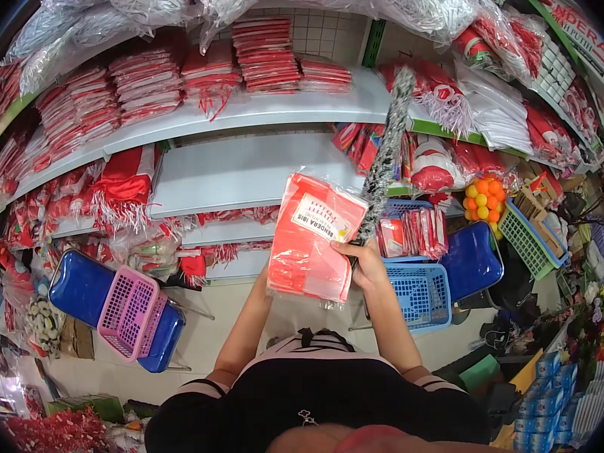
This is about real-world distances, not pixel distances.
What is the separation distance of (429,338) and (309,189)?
4.996ft

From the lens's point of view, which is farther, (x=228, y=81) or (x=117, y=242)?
(x=117, y=242)

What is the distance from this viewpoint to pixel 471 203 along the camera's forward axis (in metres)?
0.89

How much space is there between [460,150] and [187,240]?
1.41 meters

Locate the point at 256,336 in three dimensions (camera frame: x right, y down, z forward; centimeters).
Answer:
(-9.1, 21.8, 41.9)

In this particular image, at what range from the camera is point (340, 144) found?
88.9 centimetres

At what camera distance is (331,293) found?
1.205 ft

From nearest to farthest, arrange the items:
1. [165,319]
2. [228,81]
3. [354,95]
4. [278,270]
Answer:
[278,270] < [228,81] < [354,95] < [165,319]

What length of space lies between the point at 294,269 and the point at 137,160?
2.477ft

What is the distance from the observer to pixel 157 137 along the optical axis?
501 mm

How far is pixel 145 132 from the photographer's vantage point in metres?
0.48

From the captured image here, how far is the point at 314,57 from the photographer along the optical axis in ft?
1.99

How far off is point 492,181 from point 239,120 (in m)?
1.06

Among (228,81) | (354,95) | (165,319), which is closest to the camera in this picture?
(228,81)

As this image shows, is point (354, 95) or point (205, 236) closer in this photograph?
point (354, 95)

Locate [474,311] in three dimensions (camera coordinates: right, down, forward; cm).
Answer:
(129.3, 63.5, 129.5)

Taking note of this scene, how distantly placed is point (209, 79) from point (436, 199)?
1.16m

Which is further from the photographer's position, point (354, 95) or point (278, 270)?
point (354, 95)

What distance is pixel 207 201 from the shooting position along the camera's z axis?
793mm

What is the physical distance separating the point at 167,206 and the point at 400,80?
832 mm

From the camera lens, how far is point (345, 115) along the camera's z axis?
54.3 centimetres

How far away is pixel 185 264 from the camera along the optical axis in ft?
4.21

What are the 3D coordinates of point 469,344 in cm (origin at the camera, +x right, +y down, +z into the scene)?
(126.6, 88.5, 123.5)
